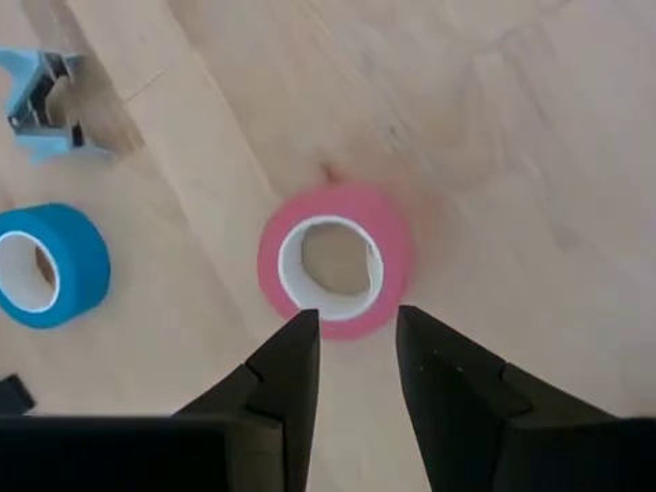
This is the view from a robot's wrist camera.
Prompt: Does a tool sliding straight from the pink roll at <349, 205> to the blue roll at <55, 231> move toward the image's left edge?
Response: yes

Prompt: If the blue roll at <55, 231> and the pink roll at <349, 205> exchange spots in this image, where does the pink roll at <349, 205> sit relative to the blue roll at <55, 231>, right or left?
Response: left

